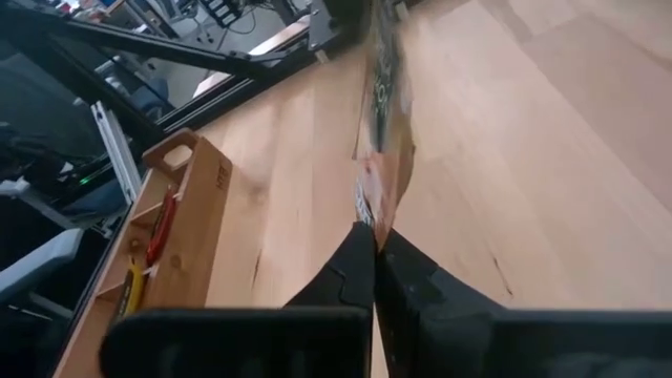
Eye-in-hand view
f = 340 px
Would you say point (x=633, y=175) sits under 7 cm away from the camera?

No

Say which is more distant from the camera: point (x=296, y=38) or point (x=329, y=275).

point (x=296, y=38)

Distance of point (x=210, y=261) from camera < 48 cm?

Yes

